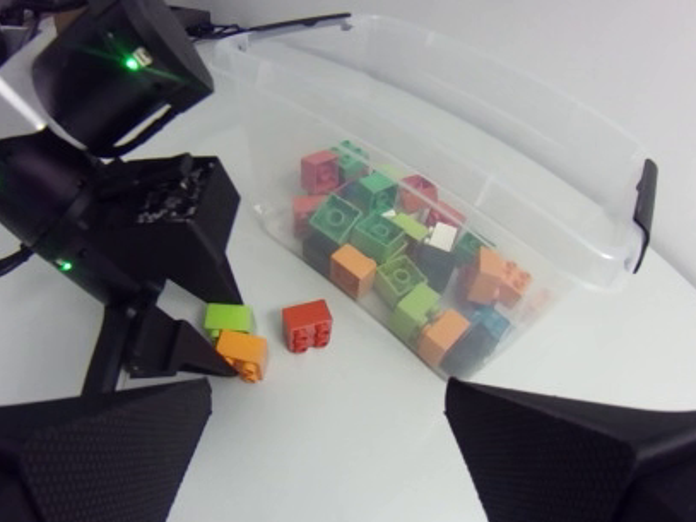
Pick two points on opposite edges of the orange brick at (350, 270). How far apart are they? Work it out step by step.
Actual span ~ 3.7 cm
Edge pixels: (332, 257), (371, 285)
Span in pixels = sqrt((371 - 332)**2 + (285 - 257)**2) = 48 px
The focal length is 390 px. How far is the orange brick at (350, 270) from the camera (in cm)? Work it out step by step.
Distance from the camera = focal length * actual span / span in pixels = 390 * 3.7 / 48 = 30.1 cm
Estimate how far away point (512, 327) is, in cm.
19.4
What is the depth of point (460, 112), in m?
0.300
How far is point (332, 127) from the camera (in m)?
0.183
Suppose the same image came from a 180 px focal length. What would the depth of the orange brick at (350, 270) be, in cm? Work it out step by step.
Distance from the camera = focal length * actual span / span in pixels = 180 * 3.7 / 48 = 13.9 cm
